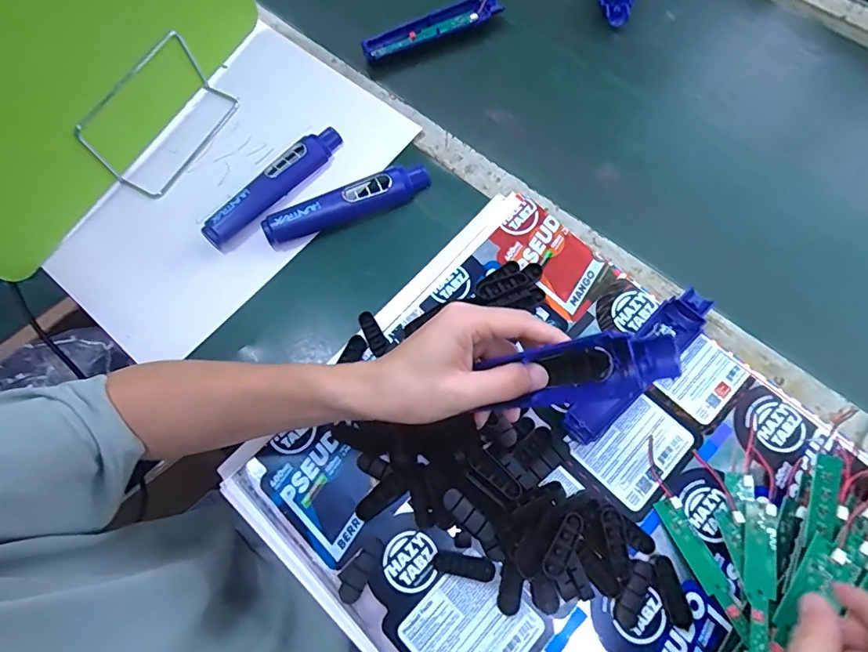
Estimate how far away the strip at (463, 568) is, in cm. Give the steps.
Edge pixels: (432, 558), (495, 572)
Physical span ≈ 5.0 cm
Span in pixels = √((495 - 432)² + (572 - 558)²) = 65 px
Focal length ≈ 490 px
Depth = focal length × physical span / span in pixels = 490 × 5.0 / 65 = 37.7 cm
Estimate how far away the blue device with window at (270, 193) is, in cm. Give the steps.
Edge pixels: (205, 237), (337, 131)
Physical span ≈ 17.4 cm
Span in pixels = √((337 - 205)² + (237 - 131)²) = 169 px
Depth = focal length × physical span / span in pixels = 490 × 17.4 / 169 = 50.4 cm
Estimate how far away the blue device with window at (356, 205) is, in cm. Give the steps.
Edge pixels: (266, 238), (428, 173)
Physical span ≈ 17.4 cm
Span in pixels = √((428 - 266)² + (238 - 173)²) = 175 px
Depth = focal length × physical span / span in pixels = 490 × 17.4 / 175 = 48.7 cm
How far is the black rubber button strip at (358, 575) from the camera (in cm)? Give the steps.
Edge pixels: (377, 537), (340, 600)
Physical span ≈ 5.6 cm
Span in pixels = √((377 - 340)² + (600 - 537)²) = 73 px
Depth = focal length × physical span / span in pixels = 490 × 5.6 / 73 = 37.6 cm
